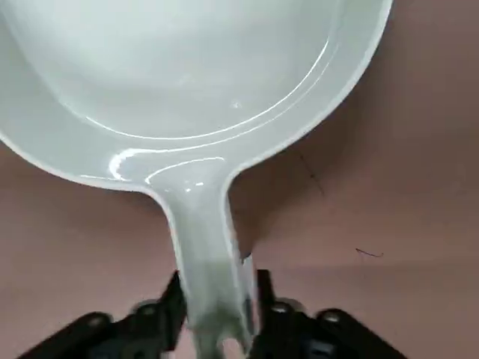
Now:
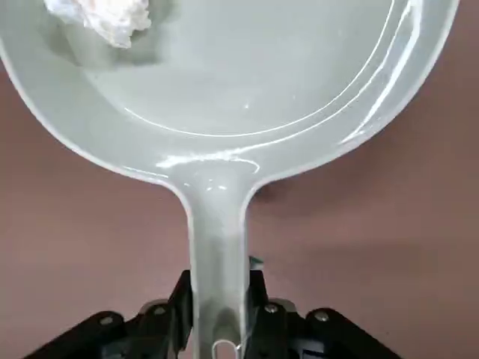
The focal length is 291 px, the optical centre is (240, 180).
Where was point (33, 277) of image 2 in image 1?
out of view
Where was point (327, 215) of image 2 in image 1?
out of view
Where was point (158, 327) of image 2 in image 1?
on the gripper
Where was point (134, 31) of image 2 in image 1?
out of view
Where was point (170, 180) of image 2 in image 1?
moved
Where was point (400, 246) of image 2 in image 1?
out of view
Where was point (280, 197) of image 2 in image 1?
out of view
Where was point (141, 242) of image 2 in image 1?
out of view
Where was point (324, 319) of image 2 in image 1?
on the gripper
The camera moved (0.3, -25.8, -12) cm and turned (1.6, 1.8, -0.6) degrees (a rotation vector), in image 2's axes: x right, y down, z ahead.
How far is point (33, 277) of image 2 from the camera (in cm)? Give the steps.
Match in image 1: out of view, so can't triangulate
Depth ≈ 28.5 cm
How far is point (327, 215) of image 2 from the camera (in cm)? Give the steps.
Match in image 1: out of view, so can't triangulate
Depth ≈ 25.8 cm
